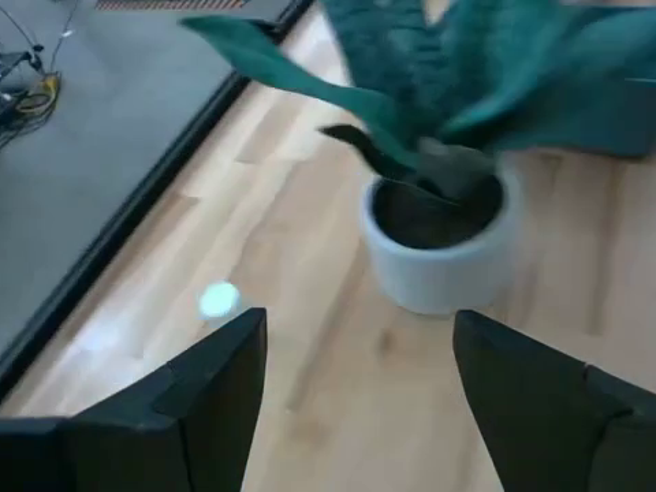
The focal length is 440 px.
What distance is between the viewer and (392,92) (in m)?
0.222

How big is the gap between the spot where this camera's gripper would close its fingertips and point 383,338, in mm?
206

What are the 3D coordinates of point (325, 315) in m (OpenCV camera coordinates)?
(-0.002, 0.051, 0.331)

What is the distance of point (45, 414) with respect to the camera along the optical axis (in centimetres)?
33.9

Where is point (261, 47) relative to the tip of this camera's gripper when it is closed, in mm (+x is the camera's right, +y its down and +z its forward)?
(-36, -102, 72)

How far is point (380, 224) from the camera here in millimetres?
284

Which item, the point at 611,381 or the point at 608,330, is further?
the point at 608,330

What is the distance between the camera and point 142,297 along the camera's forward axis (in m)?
0.386

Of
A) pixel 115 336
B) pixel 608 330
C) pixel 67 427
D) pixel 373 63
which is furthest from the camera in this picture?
pixel 115 336

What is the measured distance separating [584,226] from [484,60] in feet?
0.524

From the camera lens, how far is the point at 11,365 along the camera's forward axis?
1.181ft

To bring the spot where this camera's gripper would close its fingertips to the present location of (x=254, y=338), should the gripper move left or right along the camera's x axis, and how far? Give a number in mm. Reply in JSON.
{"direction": "left", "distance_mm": 24}

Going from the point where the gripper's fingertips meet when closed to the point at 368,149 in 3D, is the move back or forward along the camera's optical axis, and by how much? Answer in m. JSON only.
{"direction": "forward", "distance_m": 0.116}

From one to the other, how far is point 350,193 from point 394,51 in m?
0.188

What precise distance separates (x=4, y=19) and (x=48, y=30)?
296 mm

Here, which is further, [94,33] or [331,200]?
[94,33]

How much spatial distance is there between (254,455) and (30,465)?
27.5 cm

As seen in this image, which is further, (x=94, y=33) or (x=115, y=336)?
(x=94, y=33)

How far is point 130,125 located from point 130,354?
2.071 m

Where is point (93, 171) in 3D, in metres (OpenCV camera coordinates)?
(-1.067, -0.339, 1.990)

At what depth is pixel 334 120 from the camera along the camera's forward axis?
460 millimetres

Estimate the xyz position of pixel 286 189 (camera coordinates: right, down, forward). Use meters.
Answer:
(-0.040, -0.054, 0.419)

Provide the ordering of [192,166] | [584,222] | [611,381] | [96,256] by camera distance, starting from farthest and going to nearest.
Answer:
[192,166]
[96,256]
[584,222]
[611,381]

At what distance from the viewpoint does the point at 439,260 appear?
254 mm

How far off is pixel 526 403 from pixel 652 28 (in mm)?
158

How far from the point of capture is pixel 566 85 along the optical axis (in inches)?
7.34

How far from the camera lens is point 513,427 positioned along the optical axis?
8.0 cm
